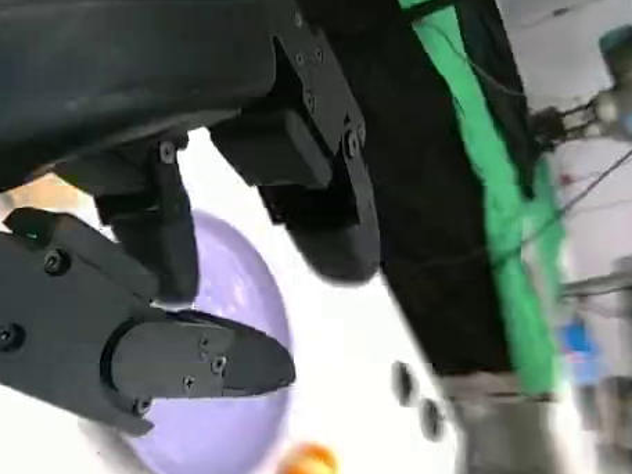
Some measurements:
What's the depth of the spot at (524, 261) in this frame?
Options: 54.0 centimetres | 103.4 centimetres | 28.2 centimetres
103.4 centimetres

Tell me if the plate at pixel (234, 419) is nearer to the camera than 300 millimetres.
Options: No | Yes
No

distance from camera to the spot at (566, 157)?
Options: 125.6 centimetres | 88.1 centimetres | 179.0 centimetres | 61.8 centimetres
179.0 centimetres

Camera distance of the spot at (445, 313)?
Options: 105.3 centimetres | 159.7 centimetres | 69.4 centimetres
105.3 centimetres

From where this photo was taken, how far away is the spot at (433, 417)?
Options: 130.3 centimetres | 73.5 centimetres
73.5 centimetres

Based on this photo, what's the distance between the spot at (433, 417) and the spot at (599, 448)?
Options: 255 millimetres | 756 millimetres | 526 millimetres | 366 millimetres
756 millimetres

